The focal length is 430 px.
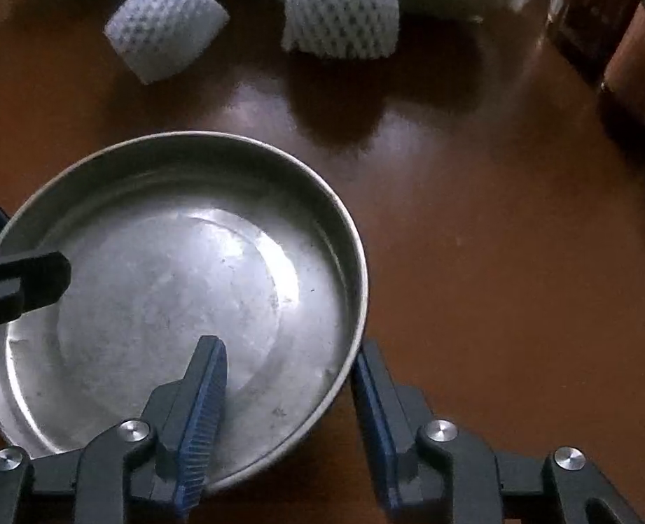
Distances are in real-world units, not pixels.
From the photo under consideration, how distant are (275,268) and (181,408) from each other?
7.4 cm

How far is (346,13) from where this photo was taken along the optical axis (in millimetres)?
179

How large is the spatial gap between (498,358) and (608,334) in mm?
61

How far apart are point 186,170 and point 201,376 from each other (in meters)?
0.098

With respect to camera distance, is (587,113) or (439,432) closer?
(439,432)

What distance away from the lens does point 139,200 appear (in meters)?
0.165

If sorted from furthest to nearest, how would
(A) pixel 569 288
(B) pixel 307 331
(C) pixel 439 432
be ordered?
(A) pixel 569 288, (B) pixel 307 331, (C) pixel 439 432

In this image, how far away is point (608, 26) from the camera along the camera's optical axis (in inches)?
8.09

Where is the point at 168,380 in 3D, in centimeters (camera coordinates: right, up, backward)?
(-4.9, -3.9, -13.1)

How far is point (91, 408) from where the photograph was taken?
0.124 meters

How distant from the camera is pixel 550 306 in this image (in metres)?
0.171

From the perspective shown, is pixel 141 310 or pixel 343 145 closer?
pixel 141 310

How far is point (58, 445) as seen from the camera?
10.8cm

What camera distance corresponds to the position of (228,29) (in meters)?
0.238

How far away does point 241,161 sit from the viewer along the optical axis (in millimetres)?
164

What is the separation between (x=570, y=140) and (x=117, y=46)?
0.253m

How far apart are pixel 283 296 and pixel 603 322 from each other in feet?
0.478

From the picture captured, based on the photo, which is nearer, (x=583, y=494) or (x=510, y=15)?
(x=583, y=494)

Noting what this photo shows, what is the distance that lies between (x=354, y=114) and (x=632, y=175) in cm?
17.1

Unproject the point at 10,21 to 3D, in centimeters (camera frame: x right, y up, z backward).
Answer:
(-26.8, 20.6, -25.7)

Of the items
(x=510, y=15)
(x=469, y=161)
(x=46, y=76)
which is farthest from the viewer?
(x=510, y=15)

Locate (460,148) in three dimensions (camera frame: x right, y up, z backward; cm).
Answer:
(7.0, 5.6, -20.4)

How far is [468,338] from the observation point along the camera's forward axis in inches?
6.47
